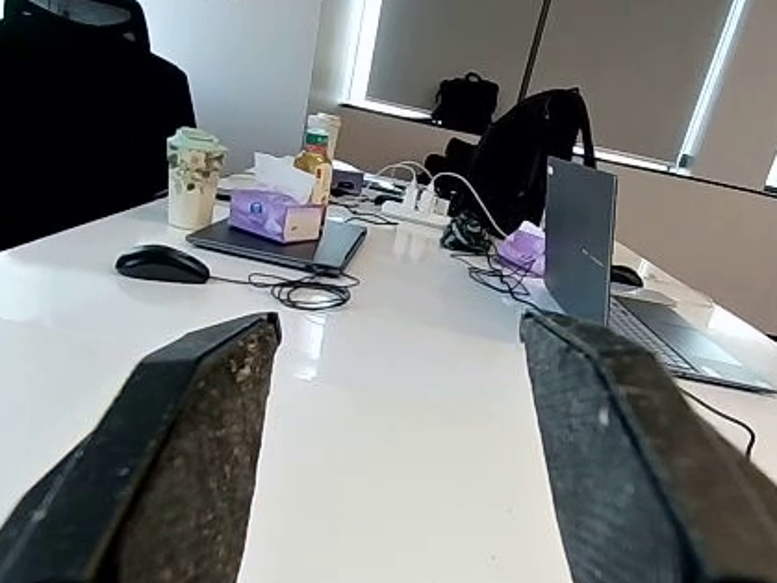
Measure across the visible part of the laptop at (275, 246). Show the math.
Actual size ≈ 26.5 cm
Opposite edges: (197, 245), (358, 248)
Size in pixels = √((358 - 197)² + (248 - 245)²) = 161 px
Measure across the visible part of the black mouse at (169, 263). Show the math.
Actual size ≈ 10.2 cm
Opposite edges: (118, 258), (206, 268)
Size in pixels = √((206 - 118)² + (268 - 258)²) = 89 px
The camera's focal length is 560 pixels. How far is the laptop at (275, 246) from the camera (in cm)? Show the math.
Depth = focal length · actual size / size in pixels = 560 · 26.5 / 161 = 92.2 cm
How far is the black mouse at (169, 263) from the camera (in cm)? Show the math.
Depth = focal length · actual size / size in pixels = 560 · 10.2 / 89 = 64.2 cm
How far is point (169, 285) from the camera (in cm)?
67.4
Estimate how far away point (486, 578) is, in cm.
33.8
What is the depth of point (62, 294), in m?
0.58
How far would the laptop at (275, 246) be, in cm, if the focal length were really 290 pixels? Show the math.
Depth = focal length · actual size / size in pixels = 290 · 26.5 / 161 = 47.7 cm
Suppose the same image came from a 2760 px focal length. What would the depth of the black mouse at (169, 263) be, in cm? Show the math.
Depth = focal length · actual size / size in pixels = 2760 · 10.2 / 89 = 316.3 cm
